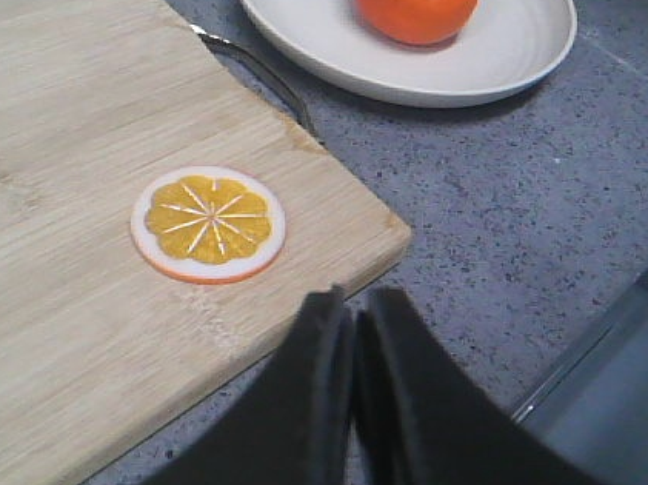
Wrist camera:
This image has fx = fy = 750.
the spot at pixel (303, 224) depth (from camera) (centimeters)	30.1
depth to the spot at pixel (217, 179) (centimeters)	30.4
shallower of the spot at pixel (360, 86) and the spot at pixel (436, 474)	spot at pixel (436, 474)
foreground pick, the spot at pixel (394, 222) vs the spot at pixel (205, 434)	spot at pixel (205, 434)
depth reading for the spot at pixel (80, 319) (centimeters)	26.2
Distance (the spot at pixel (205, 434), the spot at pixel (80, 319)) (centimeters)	19.4
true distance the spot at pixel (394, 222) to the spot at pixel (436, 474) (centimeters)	24.0
